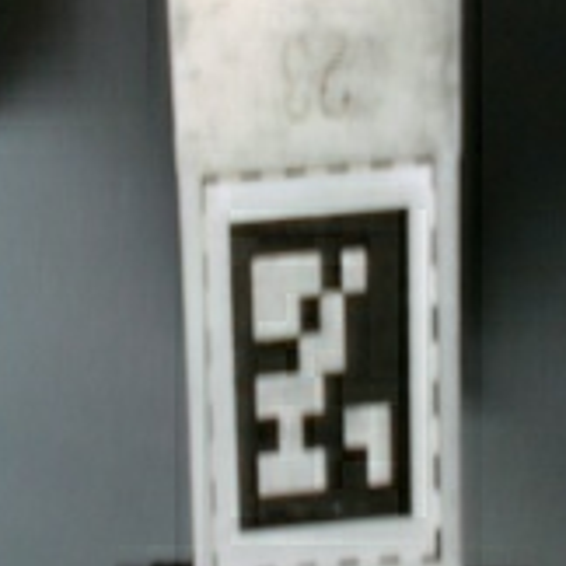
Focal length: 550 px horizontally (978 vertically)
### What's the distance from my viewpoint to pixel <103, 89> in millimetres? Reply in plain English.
Roughly 101 mm.

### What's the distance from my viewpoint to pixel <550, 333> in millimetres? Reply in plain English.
Roughly 99 mm.

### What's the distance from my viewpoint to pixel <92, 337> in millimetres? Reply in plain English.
Roughly 111 mm.

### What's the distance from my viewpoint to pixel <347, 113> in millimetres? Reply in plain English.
Roughly 61 mm.

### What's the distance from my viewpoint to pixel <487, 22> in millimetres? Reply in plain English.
Roughly 90 mm.

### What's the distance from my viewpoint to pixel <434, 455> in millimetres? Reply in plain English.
Roughly 65 mm.

